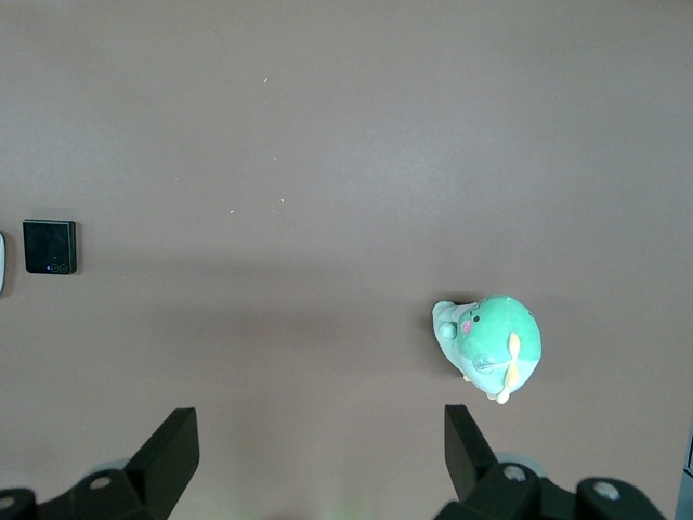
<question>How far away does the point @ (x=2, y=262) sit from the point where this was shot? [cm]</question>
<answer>65.4 cm</answer>
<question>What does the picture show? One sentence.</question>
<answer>A green plush toy and a small black square device lie on a plain grey-beige surface, with dark gripper fingers at the bottom edge.</answer>
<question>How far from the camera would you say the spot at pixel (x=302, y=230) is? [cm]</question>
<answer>65.7 cm</answer>
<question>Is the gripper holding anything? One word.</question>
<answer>No</answer>
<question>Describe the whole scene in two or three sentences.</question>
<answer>A plain grey-beige surface with a few tiny specks fills most of the view. A mint-green plush toy with pink cheeks lies on the right, and a small black square device sits on the left near a pale object cut off by the edge. Two black gripper fingers reach in from the bottom, and part of another object shows at the lower right edge.</answer>
